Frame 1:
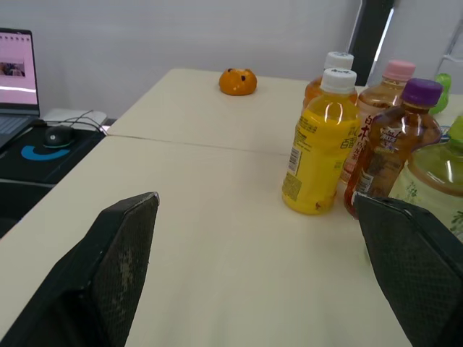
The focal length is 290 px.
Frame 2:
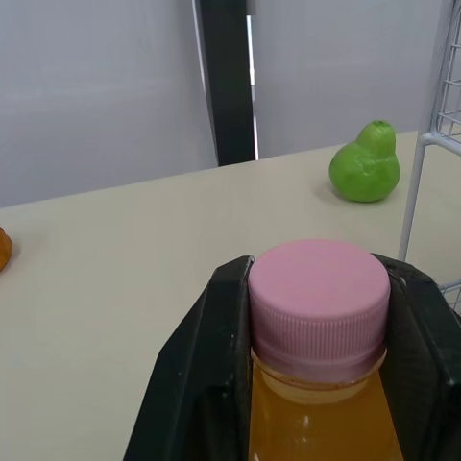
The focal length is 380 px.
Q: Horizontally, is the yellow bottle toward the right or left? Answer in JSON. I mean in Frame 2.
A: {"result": "right"}
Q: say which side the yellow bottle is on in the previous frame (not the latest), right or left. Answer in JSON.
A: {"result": "right"}
